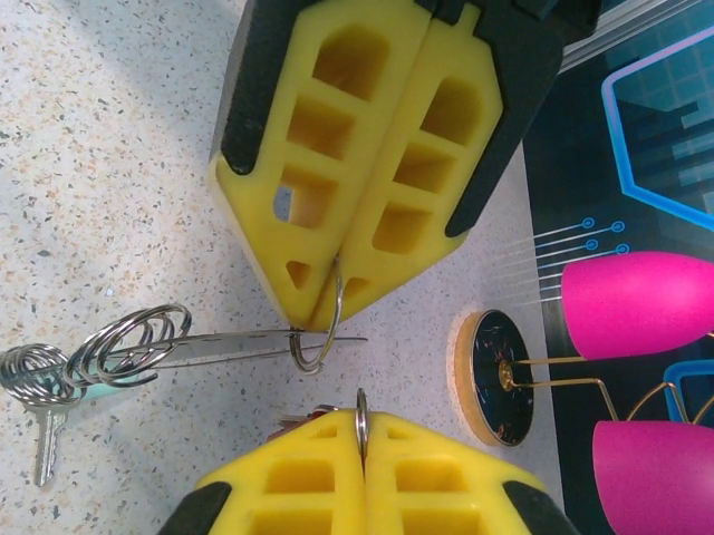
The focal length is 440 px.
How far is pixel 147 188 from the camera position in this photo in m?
0.27

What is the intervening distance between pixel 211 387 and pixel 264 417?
0.146ft

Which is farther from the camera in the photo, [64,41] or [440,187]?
[64,41]

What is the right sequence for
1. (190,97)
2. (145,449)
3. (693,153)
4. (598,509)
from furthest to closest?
1. (693,153)
2. (598,509)
3. (190,97)
4. (145,449)

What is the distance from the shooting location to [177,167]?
0.28 m

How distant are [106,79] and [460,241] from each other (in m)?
0.27

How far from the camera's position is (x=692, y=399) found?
52.7 centimetres

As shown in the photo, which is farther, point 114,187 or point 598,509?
point 598,509

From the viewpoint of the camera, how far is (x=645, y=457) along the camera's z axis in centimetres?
29.9

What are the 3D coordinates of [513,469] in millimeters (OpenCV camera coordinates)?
(24, 31, 67)

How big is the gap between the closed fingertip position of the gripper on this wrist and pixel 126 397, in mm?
191

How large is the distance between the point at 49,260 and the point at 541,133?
2.542ft

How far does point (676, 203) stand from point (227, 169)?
0.70 meters

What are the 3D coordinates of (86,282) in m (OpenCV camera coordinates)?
(-0.145, 0.006, 0.231)

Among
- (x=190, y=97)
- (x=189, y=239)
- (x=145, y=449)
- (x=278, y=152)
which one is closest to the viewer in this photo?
(x=278, y=152)

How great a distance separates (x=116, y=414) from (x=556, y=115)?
0.80 meters

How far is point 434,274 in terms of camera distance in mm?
480

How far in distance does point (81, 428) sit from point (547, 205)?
71.1cm

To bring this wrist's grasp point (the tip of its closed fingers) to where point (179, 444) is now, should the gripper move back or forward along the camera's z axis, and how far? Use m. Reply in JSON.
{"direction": "forward", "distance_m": 0.154}

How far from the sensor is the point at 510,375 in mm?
507

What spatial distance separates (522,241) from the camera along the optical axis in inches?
27.13

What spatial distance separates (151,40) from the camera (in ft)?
0.95

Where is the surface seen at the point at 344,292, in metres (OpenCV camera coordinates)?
(-0.003, 0.004, 0.090)

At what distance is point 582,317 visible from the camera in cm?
32.9

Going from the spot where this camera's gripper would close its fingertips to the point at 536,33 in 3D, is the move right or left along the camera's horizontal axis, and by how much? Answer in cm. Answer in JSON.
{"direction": "right", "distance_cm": 2.9}

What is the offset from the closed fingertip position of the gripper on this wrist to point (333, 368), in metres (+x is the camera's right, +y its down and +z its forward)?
(-0.022, 0.041, 0.251)
